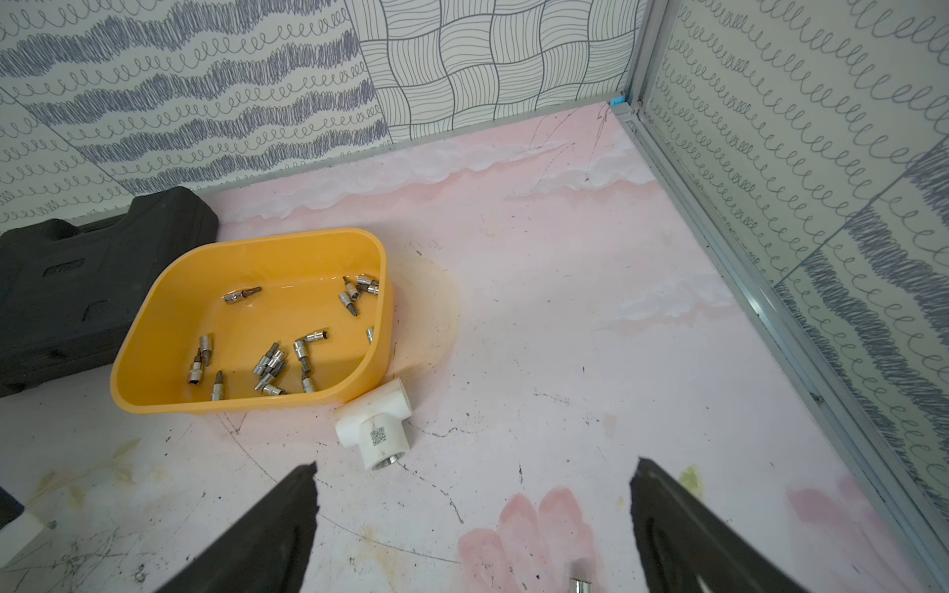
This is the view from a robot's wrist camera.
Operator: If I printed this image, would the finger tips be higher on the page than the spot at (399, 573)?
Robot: yes
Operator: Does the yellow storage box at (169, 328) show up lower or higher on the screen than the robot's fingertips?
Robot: higher
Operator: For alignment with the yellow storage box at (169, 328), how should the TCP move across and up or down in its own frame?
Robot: left by 31.2 centimeters; down by 9.8 centimeters
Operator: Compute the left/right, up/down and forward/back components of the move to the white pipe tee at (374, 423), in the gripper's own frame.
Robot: left by 8.0 centimeters; down by 12.6 centimeters; forward by 13.6 centimeters
